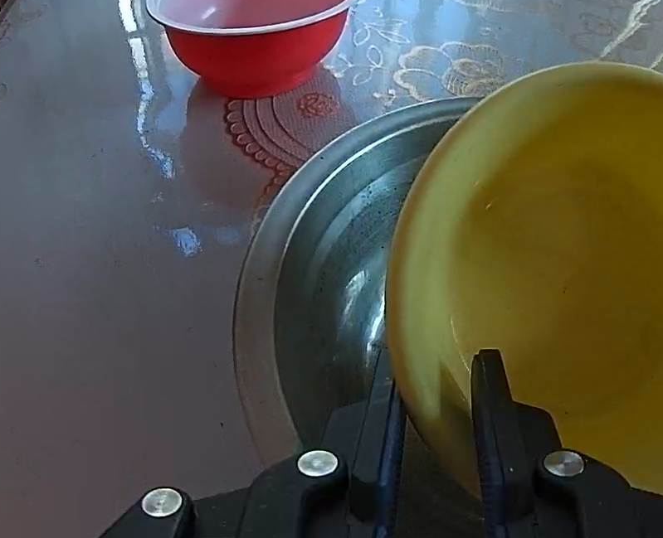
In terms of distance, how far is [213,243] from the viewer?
204 millimetres

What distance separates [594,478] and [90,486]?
152mm

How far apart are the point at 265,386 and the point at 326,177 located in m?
0.067

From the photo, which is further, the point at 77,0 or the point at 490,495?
the point at 77,0

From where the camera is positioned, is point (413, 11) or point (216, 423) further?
point (413, 11)

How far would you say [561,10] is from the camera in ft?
1.076

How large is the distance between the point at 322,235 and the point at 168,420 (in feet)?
0.272

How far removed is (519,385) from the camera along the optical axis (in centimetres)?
13.4

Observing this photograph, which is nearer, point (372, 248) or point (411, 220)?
point (411, 220)

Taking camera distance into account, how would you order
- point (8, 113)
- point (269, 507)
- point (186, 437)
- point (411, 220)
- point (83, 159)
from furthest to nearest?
point (8, 113) > point (83, 159) > point (186, 437) > point (411, 220) > point (269, 507)

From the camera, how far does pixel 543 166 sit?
12.8 cm

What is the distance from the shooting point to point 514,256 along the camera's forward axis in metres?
0.136

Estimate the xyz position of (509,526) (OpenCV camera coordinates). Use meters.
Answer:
(0.026, 0.041, 0.069)

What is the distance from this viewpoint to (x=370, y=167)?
0.158m

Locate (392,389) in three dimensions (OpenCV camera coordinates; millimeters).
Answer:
(12, 25, 104)

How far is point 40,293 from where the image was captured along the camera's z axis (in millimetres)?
190

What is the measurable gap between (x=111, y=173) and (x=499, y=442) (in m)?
0.211

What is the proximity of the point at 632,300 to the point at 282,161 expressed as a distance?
0.159 meters

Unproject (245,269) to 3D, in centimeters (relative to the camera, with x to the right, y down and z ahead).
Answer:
(-2.3, 0.0, 13.2)

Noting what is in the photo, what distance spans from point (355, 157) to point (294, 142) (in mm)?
89

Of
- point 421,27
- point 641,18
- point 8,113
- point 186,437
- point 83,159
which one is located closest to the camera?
point 186,437

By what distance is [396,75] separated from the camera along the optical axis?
0.879ft

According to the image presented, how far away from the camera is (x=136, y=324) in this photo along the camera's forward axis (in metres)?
0.183
